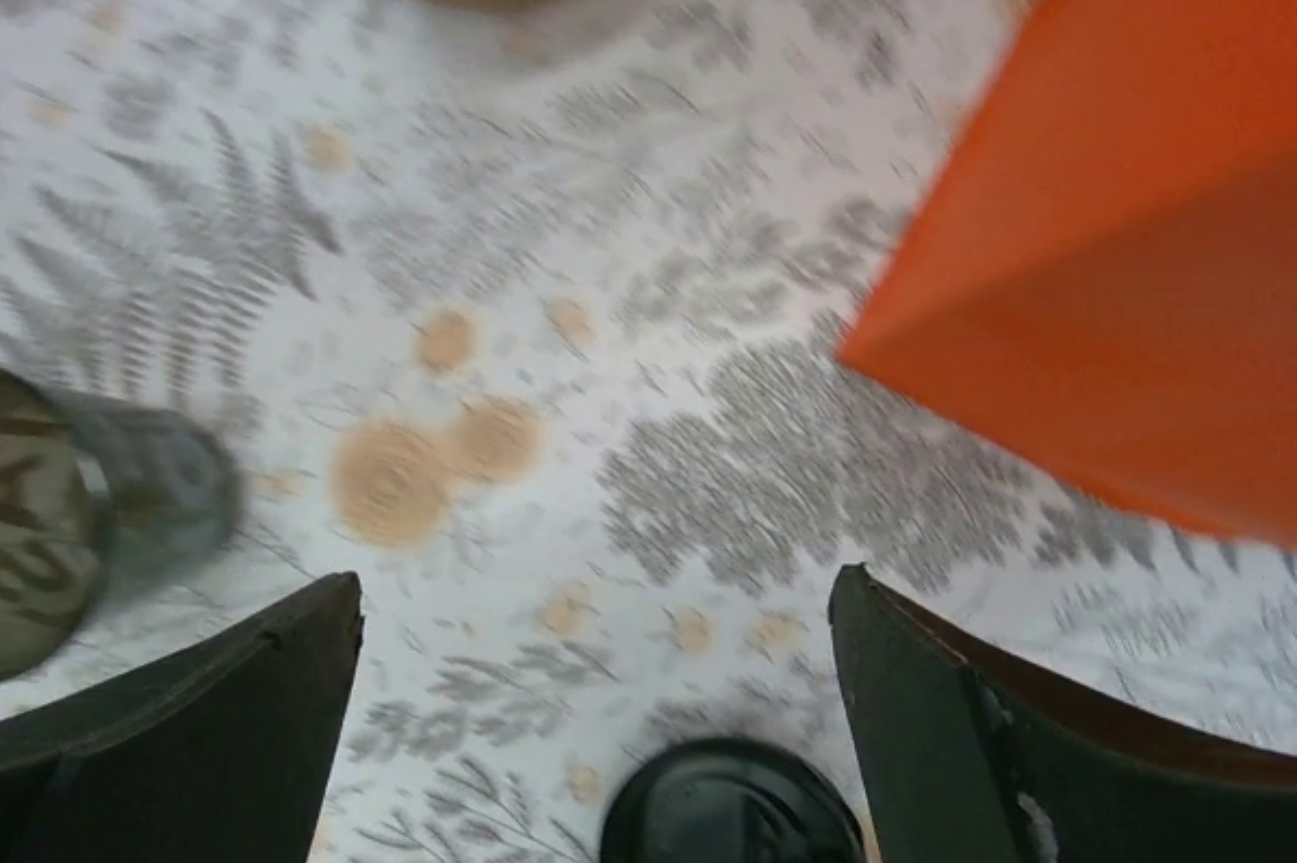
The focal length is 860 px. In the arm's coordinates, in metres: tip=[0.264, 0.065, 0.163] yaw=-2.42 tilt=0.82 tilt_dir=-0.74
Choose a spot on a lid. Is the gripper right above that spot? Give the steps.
Lid: pixel (729, 859)
Going straight down, the gripper lands at: (654, 514)
Gap right in the picture ≈ 0.027 m
Gap up in the picture ≈ -0.117 m
Picture right, in the arm's axes = (cos(yaw), sin(yaw)) = (cos(-2.42), sin(-2.42)) = (-0.751, -0.661)
Picture up, in the arm's axes = (-sin(yaw), cos(yaw)) = (0.661, -0.751)
Move = gap right · picture right + gap up · picture up = 0.027 · (-0.751, -0.661) + (-0.117) · (0.661, -0.751) = (-0.098, 0.070) m
New position = tip + move = (0.264, 0.065) + (-0.098, 0.070) = (0.166, 0.135) m
Distance to move = √((-0.098)² + 0.070²) = 0.120 m
Lined up (within 0.02 m)? 0.120 ≥ 0.02, so no
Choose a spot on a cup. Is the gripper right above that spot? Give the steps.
Cup: pixel (61, 501)
Going straight down, the gripper lands at: (654, 514)
Gap right in the picture ≈ -0.149 m
Gap up in the picture ≈ 0.011 m
Picture right, in the arm's axes = (cos(yaw), sin(yaw)) = (cos(-2.42), sin(-2.42)) = (-0.751, -0.661)
Picture up, in the arm's axes = (-sin(yaw), cos(yaw)) = (0.661, -0.751)
Move = gap right · picture right + gap up · picture up = -0.149 · (-0.751, -0.661) + 0.011 · (0.661, -0.751) = (0.119, 0.090) m
New position = tip + move = (0.264, 0.065) + (0.119, 0.090) = (0.383, 0.155) m
Distance to move = √(0.119² + 0.090²) = 0.149 m
Lined up (within 0.02 m)? 0.149 ≥ 0.02, so no
